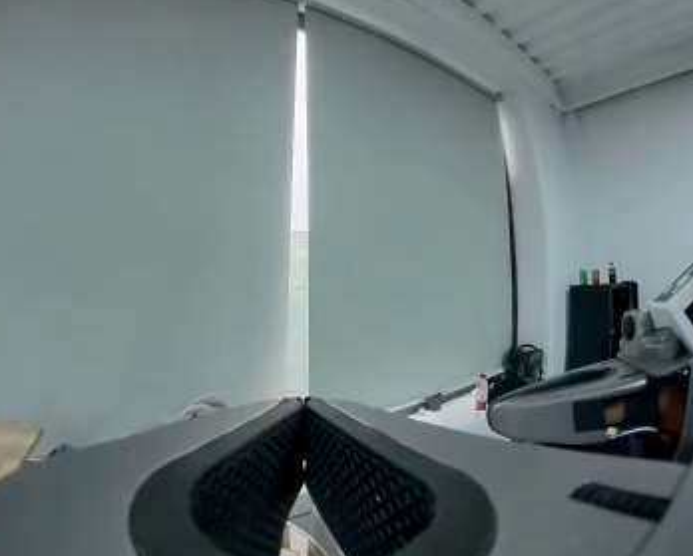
is the camera less than 2 m away from the spot at pixel <291, 88> yes
What depth would a depth sensor at the camera report for the spot at pixel <122, 371>, in m? 0.842 m
Which one is closer to the lens, the spot at pixel <542, 319> or the spot at pixel <118, 100>, in this image? the spot at pixel <118, 100>
How far is the spot at pixel <48, 281> from me, looking through this camera, in m? 0.698 m
What's the distance to the spot at pixel <249, 355> from the camera position, in m? 1.112 m
distance camera the spot at pixel <335, 337>
Report lengths in m. 1.266 m
Distance between the spot at pixel <48, 281> and the spot at pixel <122, 371> please
Report lengths in m. 0.396 m
